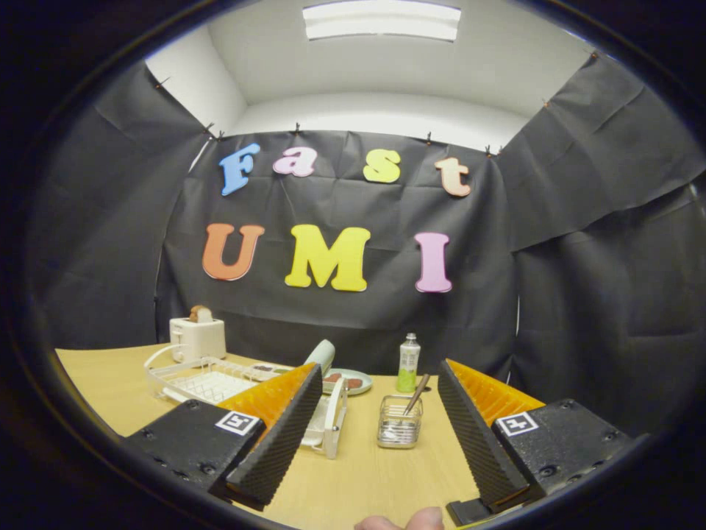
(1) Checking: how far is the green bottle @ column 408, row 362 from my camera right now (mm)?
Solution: 611
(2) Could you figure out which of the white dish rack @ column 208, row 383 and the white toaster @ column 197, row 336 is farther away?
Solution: white toaster
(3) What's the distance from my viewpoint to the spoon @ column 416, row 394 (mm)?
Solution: 366
